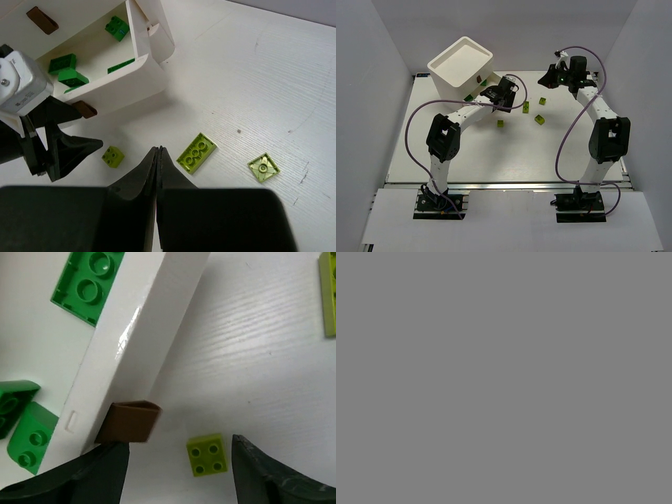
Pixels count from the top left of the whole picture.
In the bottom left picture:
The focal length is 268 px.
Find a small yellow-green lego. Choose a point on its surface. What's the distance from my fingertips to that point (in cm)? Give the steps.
Where the fingertips would meet: at (178, 440), depth ≈ 14.9 cm
Small yellow-green lego: at (206, 455), depth ≈ 23.5 cm
Ahead = object depth - fingertip depth = 23.5 - 14.9 = 8.6 cm
Right of the fingertips ≈ 2.1 cm
Down from the fingertips ≈ 2.3 cm
Distance = sqrt(ahead^2 + right^2 + down^2) = sqrt(8.6^2 + 2.1^2 + 2.3^2) = 9.1 cm
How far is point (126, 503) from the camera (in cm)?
27.7
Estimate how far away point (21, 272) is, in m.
0.23
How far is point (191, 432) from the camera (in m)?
0.25
